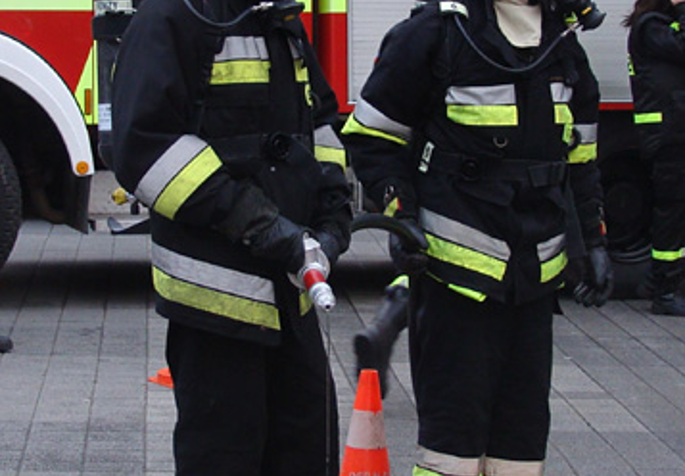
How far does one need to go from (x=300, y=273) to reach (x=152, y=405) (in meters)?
2.88

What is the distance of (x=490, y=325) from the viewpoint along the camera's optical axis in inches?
191

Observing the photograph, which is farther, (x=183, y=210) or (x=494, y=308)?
(x=494, y=308)

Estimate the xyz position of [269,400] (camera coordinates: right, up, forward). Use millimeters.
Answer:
(-194, -429, 4399)

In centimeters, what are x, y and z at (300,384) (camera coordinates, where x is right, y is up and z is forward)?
(-11, -39, 436)

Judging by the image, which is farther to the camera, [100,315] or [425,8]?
[100,315]

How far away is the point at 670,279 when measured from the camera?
30.2ft

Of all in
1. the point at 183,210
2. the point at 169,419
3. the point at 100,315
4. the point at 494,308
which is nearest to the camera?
the point at 183,210

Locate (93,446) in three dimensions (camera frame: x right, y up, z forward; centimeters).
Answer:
(-94, -78, 623)

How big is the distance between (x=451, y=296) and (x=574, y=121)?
0.77 m

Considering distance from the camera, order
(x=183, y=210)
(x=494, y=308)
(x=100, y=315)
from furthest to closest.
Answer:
(x=100, y=315) → (x=494, y=308) → (x=183, y=210)

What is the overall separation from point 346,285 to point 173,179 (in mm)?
5935

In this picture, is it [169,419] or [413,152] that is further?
[169,419]

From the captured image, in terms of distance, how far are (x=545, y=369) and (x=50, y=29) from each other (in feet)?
15.4

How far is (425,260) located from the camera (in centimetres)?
483

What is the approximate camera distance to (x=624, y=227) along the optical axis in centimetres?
977

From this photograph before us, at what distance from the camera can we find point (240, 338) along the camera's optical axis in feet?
13.8

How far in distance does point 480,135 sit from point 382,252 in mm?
6461

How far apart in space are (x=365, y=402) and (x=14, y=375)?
274cm

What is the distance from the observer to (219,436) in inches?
166

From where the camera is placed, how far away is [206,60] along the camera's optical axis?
4212 mm

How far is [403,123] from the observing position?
16.1ft

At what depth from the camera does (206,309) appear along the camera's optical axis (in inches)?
165
